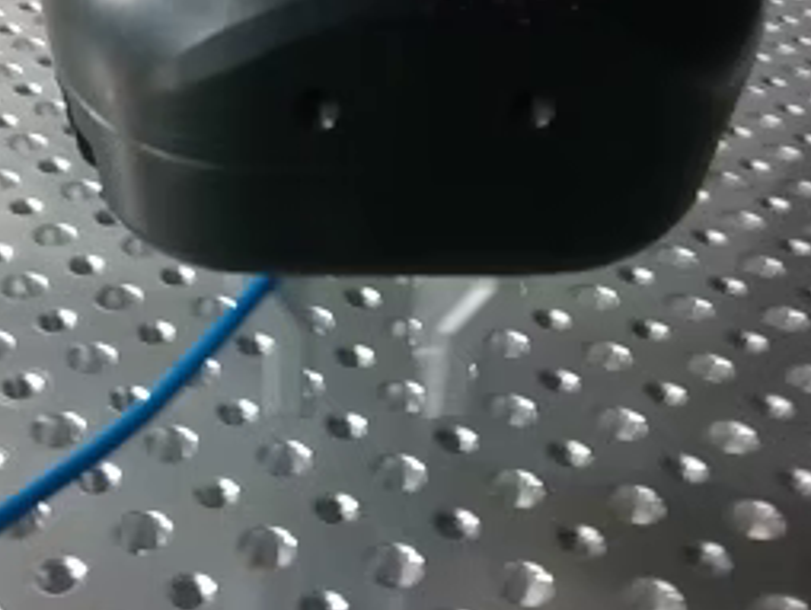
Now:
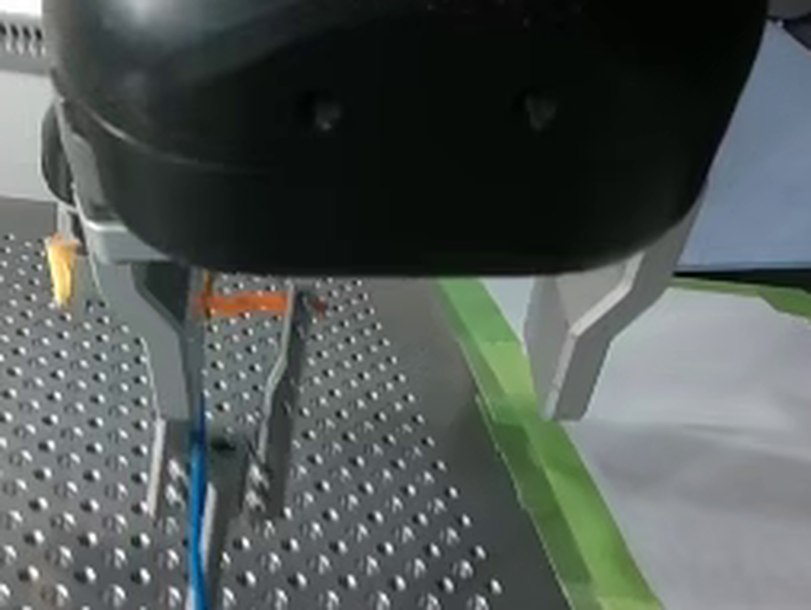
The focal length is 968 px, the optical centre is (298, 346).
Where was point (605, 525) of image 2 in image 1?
out of view
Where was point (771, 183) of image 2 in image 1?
out of view
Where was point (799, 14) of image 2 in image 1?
out of view
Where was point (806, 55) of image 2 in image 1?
out of view
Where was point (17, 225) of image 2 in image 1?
out of view
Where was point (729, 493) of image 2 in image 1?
out of view
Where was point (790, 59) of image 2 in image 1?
out of view
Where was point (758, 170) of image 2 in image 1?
out of view
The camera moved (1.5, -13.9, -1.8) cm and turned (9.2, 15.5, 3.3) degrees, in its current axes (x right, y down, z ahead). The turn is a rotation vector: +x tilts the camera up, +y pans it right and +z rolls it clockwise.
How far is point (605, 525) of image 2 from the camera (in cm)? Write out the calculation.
Same point in image 1: out of view, so can't triangulate
Depth by eye: about 44.1 cm
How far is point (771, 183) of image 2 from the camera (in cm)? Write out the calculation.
Same point in image 1: out of view, so can't triangulate
Depth by eye: about 85.5 cm
